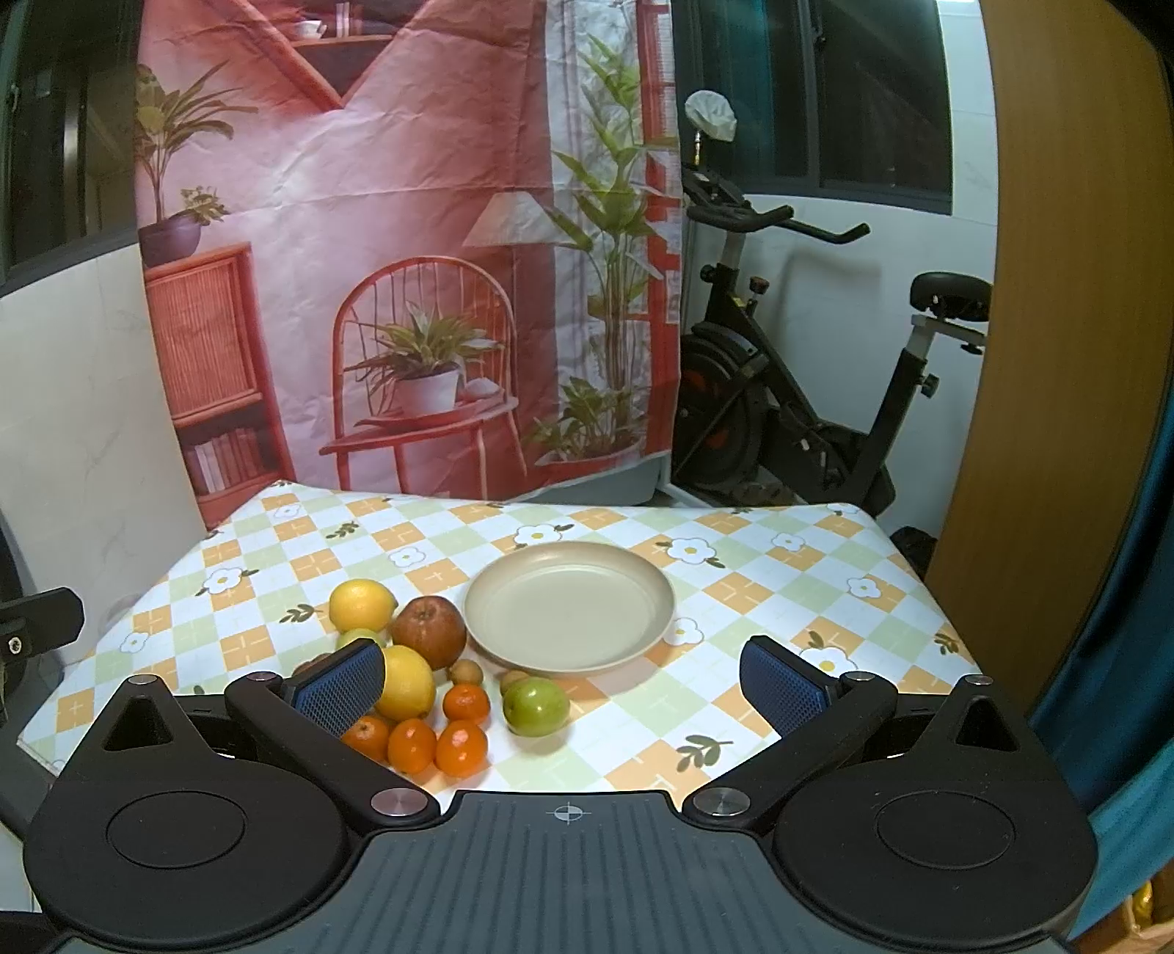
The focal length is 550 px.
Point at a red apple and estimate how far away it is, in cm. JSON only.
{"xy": [429, 630], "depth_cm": 43.4}
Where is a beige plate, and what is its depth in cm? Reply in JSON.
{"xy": [572, 653], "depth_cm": 46.7}
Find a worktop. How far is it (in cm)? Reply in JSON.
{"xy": [734, 587], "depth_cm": 54.7}
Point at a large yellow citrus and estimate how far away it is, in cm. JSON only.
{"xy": [406, 682], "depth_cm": 38.7}
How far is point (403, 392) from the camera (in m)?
1.078
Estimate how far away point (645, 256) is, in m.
1.266
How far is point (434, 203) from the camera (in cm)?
94.0
